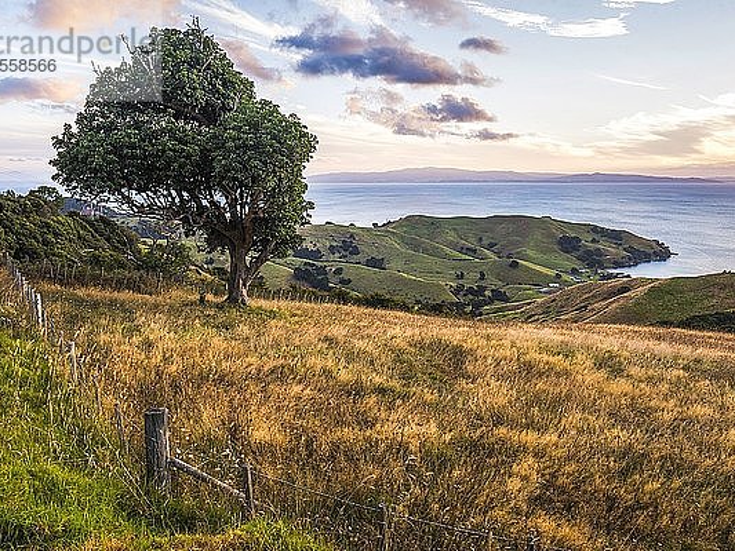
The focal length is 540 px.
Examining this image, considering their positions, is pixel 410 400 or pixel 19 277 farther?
pixel 19 277

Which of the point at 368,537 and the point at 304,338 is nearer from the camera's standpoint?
the point at 368,537

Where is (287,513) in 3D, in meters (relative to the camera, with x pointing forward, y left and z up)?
(6.64, 0.99, -2.94)

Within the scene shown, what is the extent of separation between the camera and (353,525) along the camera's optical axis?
6633mm

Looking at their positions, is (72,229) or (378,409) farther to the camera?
(72,229)

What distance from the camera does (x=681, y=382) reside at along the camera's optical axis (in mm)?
16861

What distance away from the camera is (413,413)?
10.6 m

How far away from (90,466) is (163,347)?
258 inches

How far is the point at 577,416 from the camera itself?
11501 millimetres

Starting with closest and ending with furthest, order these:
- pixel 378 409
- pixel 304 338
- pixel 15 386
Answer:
1. pixel 15 386
2. pixel 378 409
3. pixel 304 338

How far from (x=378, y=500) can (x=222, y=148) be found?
16.2 metres

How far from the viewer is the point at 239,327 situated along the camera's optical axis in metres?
18.8

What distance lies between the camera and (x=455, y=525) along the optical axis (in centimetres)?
696

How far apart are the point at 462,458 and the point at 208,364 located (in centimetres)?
621

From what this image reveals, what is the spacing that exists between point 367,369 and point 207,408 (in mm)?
5373

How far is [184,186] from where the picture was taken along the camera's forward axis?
21.9 m

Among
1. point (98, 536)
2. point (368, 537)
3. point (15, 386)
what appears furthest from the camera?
point (15, 386)

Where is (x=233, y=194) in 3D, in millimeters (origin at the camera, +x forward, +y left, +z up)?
(21992, 5470, 3297)

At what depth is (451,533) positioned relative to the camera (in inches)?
261

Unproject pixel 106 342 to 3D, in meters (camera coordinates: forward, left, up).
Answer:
(13.01, 6.30, -1.62)

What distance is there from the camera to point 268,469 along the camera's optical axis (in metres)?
7.59

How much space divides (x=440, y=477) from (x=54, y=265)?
29413 millimetres

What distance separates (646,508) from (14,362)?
10.5 meters
